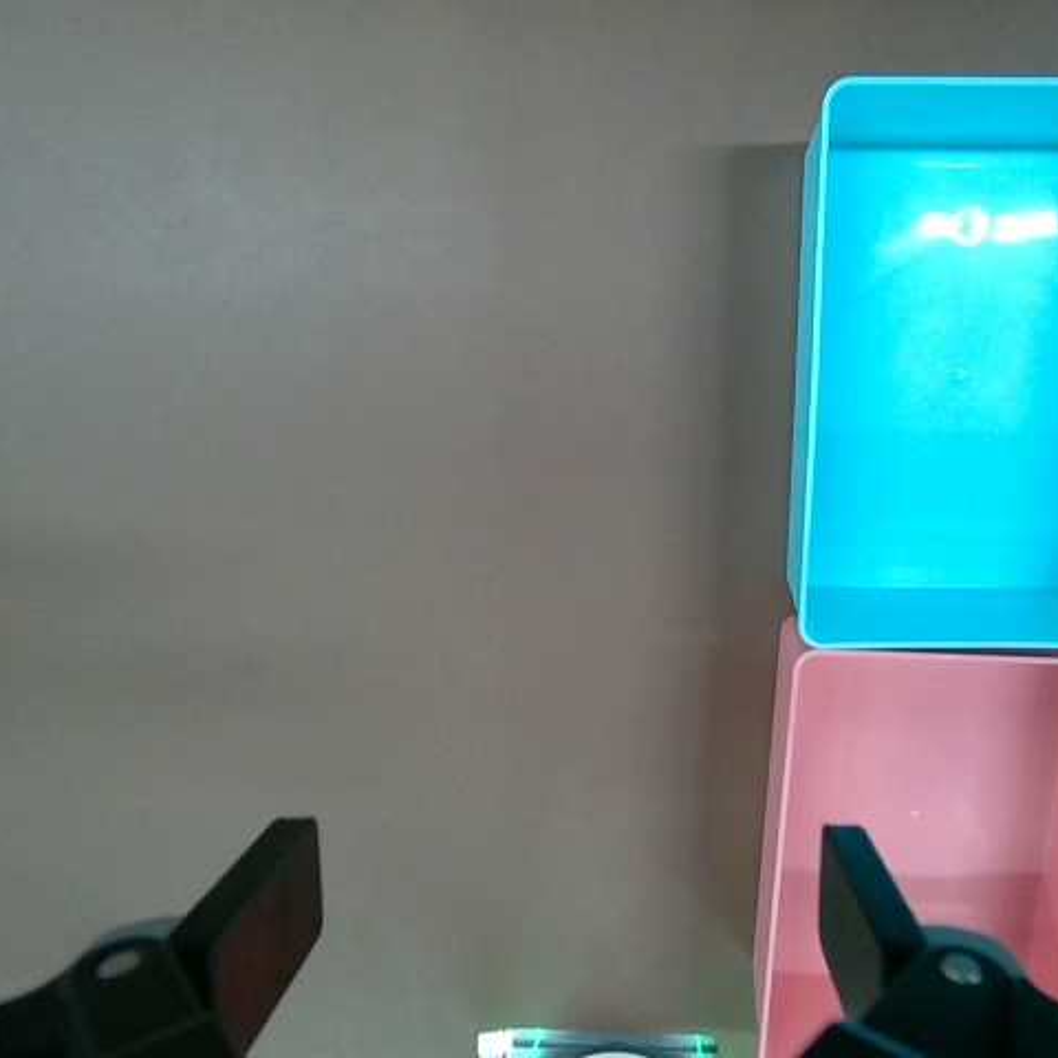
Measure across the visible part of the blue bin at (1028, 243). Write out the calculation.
Real size ≈ 32.3 cm
Edge pixels: (1016, 646), (1041, 80)
Size in pixels = √((1041 − 1016)² + (646 − 80)²) = 567 px
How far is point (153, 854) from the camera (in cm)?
66.6
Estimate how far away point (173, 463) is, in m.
0.600
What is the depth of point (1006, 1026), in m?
0.096
